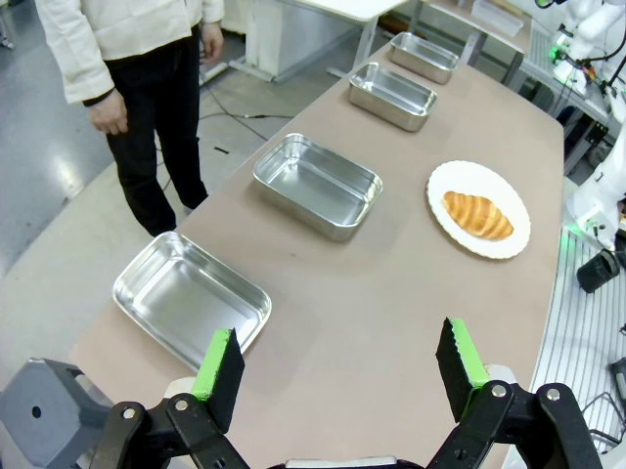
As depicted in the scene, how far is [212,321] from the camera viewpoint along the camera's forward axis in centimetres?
45.2

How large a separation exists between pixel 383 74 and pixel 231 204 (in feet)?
1.603

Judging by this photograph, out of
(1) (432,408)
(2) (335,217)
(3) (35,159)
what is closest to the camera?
(1) (432,408)

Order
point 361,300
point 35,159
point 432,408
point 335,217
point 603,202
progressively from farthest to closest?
point 35,159, point 603,202, point 335,217, point 361,300, point 432,408

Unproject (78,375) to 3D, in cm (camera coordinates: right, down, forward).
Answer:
(-85.3, 49.6, 102.9)

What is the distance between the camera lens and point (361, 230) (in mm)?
562

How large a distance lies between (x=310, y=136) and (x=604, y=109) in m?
1.353

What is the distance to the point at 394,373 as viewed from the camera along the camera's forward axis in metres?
0.446

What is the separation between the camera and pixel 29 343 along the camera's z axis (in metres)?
1.154

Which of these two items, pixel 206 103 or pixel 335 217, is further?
pixel 206 103

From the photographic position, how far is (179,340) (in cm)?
42.9

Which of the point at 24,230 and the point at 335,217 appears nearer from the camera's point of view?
the point at 335,217

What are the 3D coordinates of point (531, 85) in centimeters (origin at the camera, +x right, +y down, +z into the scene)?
(168.5, -119.1, 219.2)

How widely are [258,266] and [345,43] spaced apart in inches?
107.30

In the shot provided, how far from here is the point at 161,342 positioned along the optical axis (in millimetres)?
384

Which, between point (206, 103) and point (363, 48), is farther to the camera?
point (206, 103)

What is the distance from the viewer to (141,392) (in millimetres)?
383

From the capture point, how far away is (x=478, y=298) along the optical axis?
20.64 inches

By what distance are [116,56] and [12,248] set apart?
136.8 cm

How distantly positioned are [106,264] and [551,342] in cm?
165.7

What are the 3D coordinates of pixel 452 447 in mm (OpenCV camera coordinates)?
(34, 50, 71)

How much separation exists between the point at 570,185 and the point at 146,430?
4.197 ft

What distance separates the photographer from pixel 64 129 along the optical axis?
1.776 m
